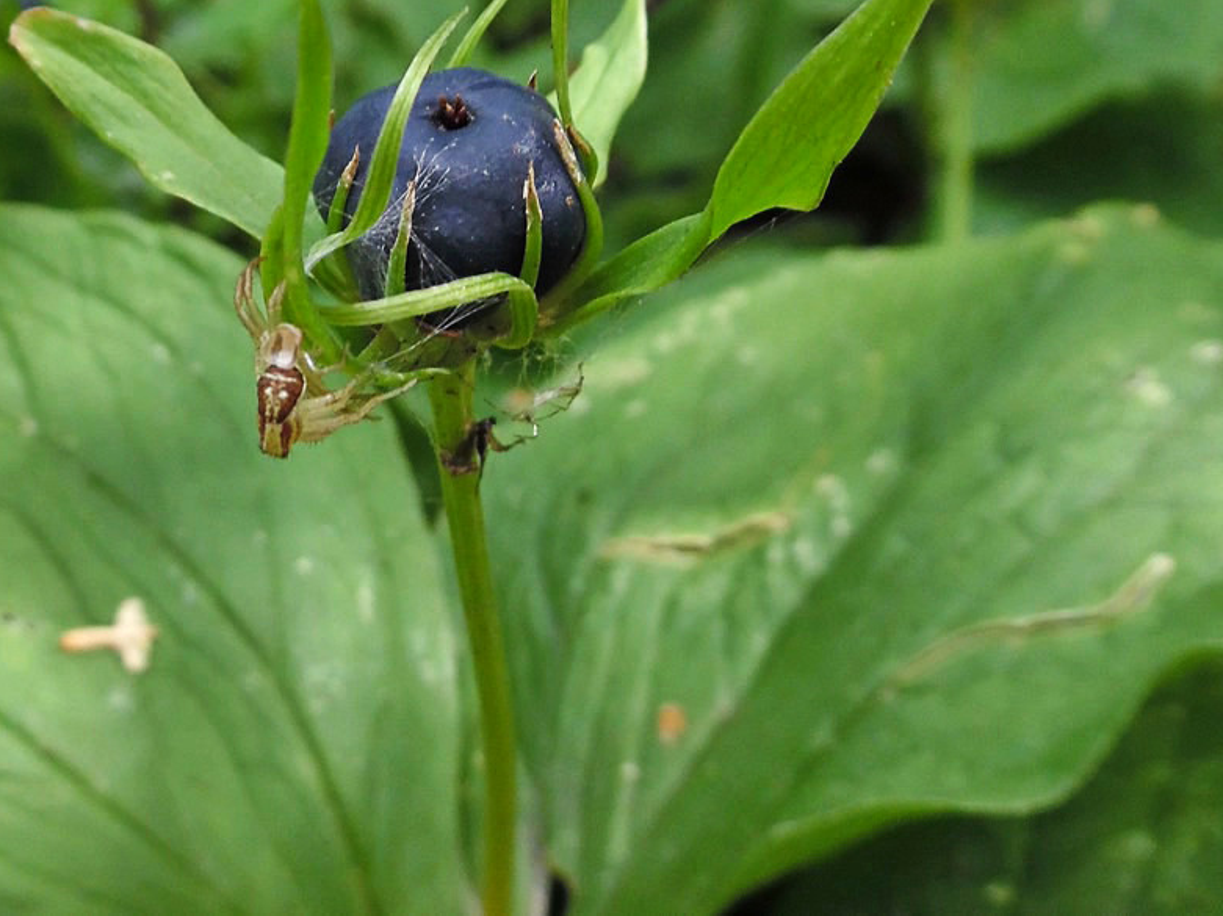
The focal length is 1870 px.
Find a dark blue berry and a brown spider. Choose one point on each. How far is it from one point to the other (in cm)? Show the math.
Dark blue berry: at (461, 180), depth: about 8.6 cm
Brown spider: at (295, 378), depth: about 8.3 cm
Difference across the image: about 1.2 cm
Depth difference = 8.6 - 8.3 = 0.3 cm
Distance = sqrt(difference across the image^2 + depth difference^2) = sqrt(1.2^2 + 0.3^2) = 1.2 cm
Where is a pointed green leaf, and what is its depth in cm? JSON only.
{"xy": [833, 86], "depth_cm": 8.1}
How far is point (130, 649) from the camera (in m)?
0.122
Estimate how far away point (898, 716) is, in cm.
12.8
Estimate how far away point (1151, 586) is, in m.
0.127
